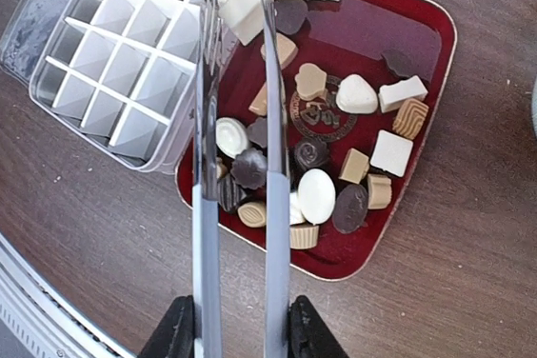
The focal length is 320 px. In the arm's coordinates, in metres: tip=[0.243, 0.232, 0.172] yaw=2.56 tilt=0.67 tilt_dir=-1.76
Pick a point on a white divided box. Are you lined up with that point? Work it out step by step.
White divided box: pixel (114, 70)
Spot straight below the gripper: (242, 310)
Offset right in the picture ≈ -0.146 m
Offset up in the picture ≈ 0.147 m
Picture right, in the arm's axes = (cos(yaw), sin(yaw)) = (cos(2.56), sin(2.56)) = (-0.836, 0.549)
Picture up, in the arm's axes = (-sin(yaw), cos(yaw)) = (-0.549, -0.836)
Move = offset right × picture right + offset up × picture up = -0.146 × (-0.836, 0.549) + 0.147 × (-0.549, -0.836) = (0.041, -0.203) m
Goal = tip + move = (0.243, 0.232) + (0.041, -0.203) = (0.284, 0.029) m
Distance to move = √(0.041² + (-0.203)²) = 0.207 m
Lined up (within 0.02 m)? 0.207 ≥ 0.02, so no
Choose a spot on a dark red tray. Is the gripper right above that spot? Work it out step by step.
Dark red tray: pixel (379, 16)
Spot straight below the gripper: (242, 310)
Offset right in the picture ≈ 0.082 m
Offset up in the picture ≈ 0.185 m
Picture right, in the arm's axes = (cos(yaw), sin(yaw)) = (cos(2.56), sin(2.56)) = (-0.836, 0.549)
Picture up, in the arm's axes = (-sin(yaw), cos(yaw)) = (-0.549, -0.836)
Move = offset right × picture right + offset up × picture up = 0.082 × (-0.836, 0.549) + 0.185 × (-0.549, -0.836) = (-0.170, -0.110) m
Goal = tip + move = (0.243, 0.232) + (-0.170, -0.110) = (0.073, 0.122) m
Distance to move = √((-0.170)² + (-0.110)²) = 0.202 m
Lined up (within 0.02 m)? 0.202 ≥ 0.02, so no
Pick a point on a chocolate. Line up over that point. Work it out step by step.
Chocolate: pixel (249, 166)
Spot straight below the gripper: (242, 310)
Offset right in the picture ≈ -0.035 m, ignoring height (the point only appears right of the landing spot because of the viewpoint)
Offset up in the picture ≈ 0.062 m
Picture right, in the arm's axes = (cos(yaw), sin(yaw)) = (cos(2.56), sin(2.56)) = (-0.836, 0.549)
Picture up, in the arm's axes = (-sin(yaw), cos(yaw)) = (-0.549, -0.836)
Move = offset right × picture right + offset up × picture up = -0.035 × (-0.836, 0.549) + 0.062 × (-0.549, -0.836) = (-0.005, -0.071) m
Goal = tip + move = (0.243, 0.232) + (-0.005, -0.071) = (0.238, 0.161) m
Distance to move = √((-0.005)² + (-0.071)²) = 0.071 m
Lined up to begin with (within 0.02 m)? 0.071 ≥ 0.02, so no
